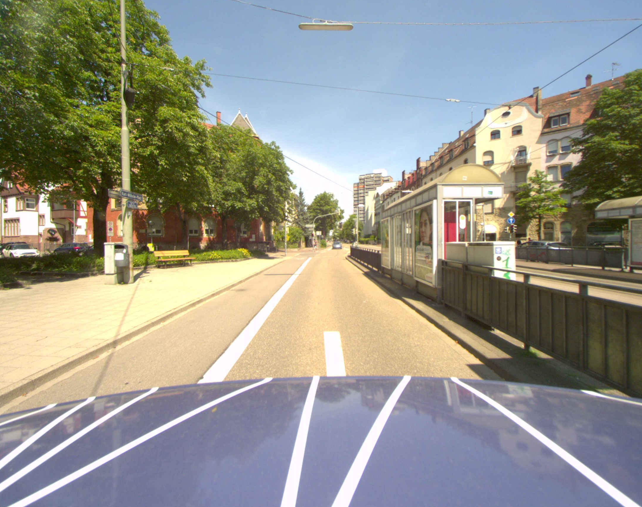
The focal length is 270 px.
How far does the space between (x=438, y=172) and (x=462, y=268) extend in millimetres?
53464

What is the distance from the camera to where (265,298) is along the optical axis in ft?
25.4

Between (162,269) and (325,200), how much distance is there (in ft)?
165

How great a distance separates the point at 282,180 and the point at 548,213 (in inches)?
1368

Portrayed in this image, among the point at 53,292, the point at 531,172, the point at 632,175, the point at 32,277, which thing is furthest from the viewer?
the point at 531,172

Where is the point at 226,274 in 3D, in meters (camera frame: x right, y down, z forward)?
(-4.50, 0.97, 12.70)

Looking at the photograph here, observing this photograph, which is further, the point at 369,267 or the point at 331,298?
the point at 369,267

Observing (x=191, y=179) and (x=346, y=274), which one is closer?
(x=346, y=274)

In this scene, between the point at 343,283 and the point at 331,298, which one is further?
the point at 343,283

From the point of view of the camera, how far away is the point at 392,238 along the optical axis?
9346 millimetres

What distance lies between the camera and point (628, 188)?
18406 mm

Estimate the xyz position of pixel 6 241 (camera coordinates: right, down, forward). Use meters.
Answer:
(-50.45, -2.04, 42.27)

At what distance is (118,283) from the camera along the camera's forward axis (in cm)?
851

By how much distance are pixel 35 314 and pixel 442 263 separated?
337 inches

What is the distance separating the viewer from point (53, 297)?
7.05 m

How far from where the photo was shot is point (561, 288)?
30.0 feet

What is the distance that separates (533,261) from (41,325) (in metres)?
20.4

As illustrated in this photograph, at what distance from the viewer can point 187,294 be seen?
802cm

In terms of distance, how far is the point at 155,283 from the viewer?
963 cm

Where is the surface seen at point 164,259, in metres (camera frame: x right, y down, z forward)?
(-8.06, 0.32, 13.71)

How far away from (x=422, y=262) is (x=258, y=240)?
115ft

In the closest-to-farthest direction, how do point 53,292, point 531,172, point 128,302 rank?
1. point 128,302
2. point 53,292
3. point 531,172

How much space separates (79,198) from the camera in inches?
465
